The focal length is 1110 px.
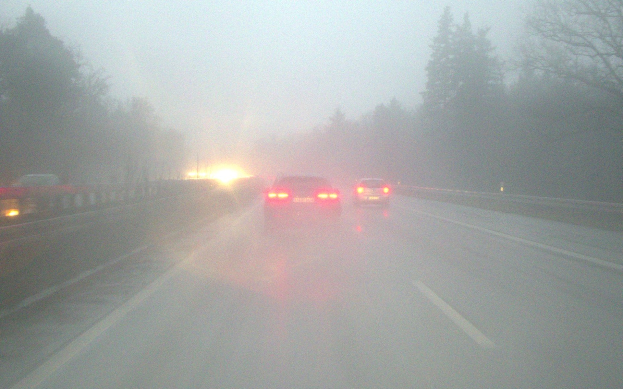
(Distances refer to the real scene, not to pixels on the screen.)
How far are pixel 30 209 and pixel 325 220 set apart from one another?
9728mm

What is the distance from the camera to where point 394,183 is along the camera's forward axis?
52.2 m

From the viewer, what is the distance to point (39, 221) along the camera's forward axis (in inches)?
668

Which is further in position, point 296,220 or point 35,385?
point 296,220

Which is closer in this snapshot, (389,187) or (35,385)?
(35,385)

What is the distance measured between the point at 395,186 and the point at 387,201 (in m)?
0.75

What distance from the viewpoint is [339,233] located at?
83.0 feet

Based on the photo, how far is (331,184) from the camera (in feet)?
83.2

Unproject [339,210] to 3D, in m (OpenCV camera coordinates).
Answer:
(0.68, 0.46, 25.27)

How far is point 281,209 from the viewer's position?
82.9 ft

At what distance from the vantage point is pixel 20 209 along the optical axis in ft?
53.5

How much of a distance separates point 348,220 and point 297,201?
1239 mm

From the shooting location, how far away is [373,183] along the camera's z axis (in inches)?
2062

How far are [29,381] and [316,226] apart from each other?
17256 millimetres

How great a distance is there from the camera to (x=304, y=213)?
2530 cm

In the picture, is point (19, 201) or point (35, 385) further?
point (19, 201)

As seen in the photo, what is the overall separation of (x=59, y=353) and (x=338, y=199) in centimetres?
1652

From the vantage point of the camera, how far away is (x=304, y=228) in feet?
82.9

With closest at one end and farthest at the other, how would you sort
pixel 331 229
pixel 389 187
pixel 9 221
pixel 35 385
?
1. pixel 35 385
2. pixel 9 221
3. pixel 331 229
4. pixel 389 187

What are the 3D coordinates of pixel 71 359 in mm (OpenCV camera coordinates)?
(-1978, 1394, 9254)

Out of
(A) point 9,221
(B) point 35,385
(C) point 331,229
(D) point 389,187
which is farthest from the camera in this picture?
(D) point 389,187

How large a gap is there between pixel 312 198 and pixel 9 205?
10470mm

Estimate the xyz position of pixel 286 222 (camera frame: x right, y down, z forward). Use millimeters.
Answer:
(-517, 725, 25215)
